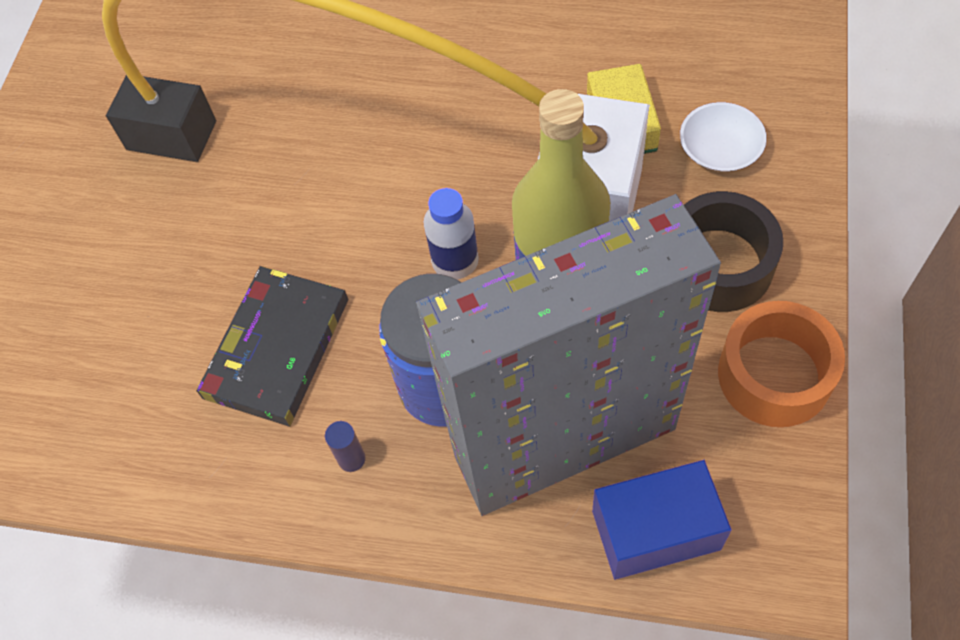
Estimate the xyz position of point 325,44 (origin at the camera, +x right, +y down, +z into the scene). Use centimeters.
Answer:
(-16.9, -30.2, 114.0)

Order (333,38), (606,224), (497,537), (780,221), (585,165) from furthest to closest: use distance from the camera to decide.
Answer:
1. (333,38)
2. (780,221)
3. (497,537)
4. (585,165)
5. (606,224)

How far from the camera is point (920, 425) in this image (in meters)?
1.547

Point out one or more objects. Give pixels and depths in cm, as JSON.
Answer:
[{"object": "box", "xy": [570, 351], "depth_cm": 67.1}]

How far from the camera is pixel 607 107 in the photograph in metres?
0.942

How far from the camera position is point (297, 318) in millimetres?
958

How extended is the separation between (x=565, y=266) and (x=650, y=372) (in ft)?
0.476

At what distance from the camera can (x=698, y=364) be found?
3.062ft

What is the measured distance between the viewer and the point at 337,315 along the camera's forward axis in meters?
0.969

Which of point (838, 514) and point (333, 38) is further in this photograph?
point (333, 38)

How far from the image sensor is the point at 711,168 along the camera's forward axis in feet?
3.289

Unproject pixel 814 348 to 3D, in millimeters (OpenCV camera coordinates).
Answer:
(294, 25, 914)

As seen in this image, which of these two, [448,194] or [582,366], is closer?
[582,366]

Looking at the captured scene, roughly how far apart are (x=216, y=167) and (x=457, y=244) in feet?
0.978

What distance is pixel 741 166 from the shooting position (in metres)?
1.001

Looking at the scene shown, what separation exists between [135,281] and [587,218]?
1.578ft

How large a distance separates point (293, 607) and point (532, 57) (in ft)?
2.960

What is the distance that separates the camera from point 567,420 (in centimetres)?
77.4
